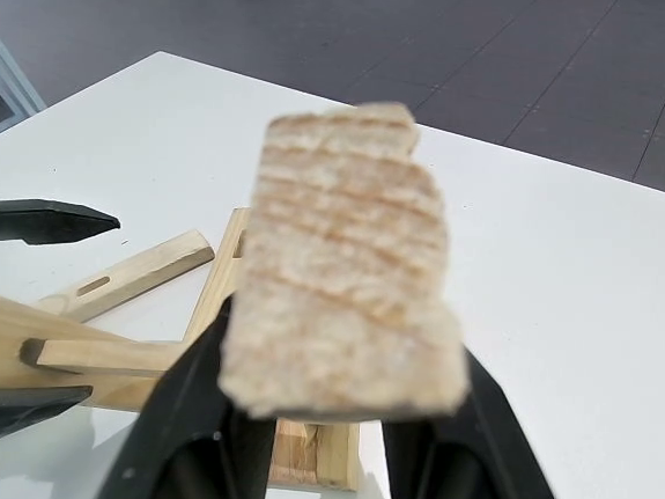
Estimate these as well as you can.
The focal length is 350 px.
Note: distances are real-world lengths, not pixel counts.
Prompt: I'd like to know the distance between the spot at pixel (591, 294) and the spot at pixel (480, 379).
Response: 25.6 centimeters

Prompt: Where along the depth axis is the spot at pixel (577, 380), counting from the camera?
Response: 22.4 centimeters

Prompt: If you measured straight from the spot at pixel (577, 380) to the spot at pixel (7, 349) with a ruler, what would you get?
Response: 31.2 centimeters

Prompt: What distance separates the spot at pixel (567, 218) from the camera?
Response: 30.5 centimeters

